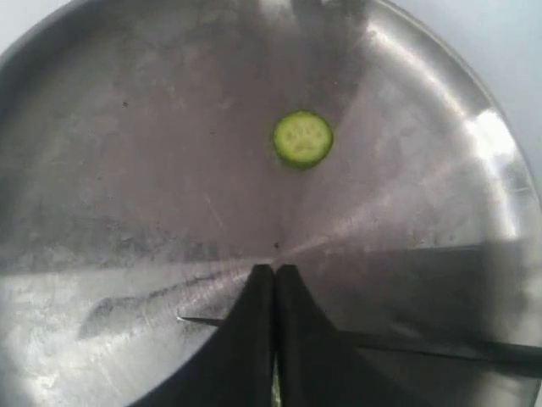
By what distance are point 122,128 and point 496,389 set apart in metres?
0.199

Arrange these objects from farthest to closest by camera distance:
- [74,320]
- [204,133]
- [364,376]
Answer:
1. [204,133]
2. [74,320]
3. [364,376]

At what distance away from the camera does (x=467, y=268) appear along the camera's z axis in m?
0.203

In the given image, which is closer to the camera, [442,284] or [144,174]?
[144,174]

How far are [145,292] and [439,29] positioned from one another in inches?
7.79

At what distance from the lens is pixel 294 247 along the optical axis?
0.609ft

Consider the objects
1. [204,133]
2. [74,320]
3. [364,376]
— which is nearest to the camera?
[364,376]

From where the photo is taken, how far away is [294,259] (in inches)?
7.27

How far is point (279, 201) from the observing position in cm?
18.7

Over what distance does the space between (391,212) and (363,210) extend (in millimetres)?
14

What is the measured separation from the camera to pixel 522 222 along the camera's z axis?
0.207 metres

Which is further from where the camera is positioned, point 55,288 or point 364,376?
point 55,288

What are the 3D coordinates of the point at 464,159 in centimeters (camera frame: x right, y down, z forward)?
(9.7, -1.2, 20.9)

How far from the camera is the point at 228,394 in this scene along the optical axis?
61mm

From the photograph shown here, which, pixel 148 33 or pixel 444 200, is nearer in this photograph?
pixel 148 33

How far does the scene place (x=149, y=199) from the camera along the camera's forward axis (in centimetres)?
17.4

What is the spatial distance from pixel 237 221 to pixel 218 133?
0.131 feet

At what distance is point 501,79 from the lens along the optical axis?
22.9 centimetres

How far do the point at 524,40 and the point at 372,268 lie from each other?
161mm

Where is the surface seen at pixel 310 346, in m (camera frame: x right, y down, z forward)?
(0.007, 0.029, 0.076)

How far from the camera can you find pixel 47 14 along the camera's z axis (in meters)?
0.177

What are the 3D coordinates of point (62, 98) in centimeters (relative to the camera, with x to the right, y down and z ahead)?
(-8.2, -3.4, 16.6)

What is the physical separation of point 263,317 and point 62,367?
0.361 ft
